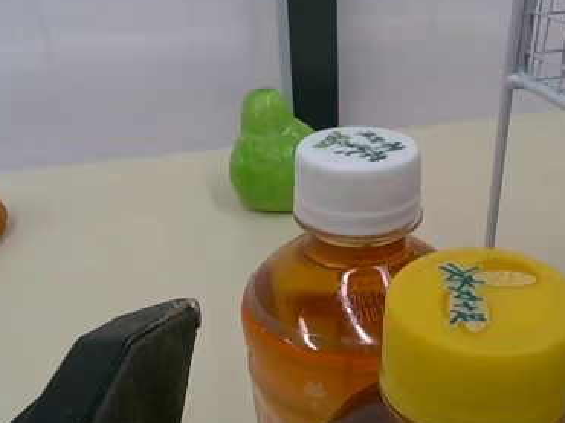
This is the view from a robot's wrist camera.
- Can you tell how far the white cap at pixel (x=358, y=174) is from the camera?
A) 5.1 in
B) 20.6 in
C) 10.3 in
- A
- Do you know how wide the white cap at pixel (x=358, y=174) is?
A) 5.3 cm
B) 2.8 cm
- B
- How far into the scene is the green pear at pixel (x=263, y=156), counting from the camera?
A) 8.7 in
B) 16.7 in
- B
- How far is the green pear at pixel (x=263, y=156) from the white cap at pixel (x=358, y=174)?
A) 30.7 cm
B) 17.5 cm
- A
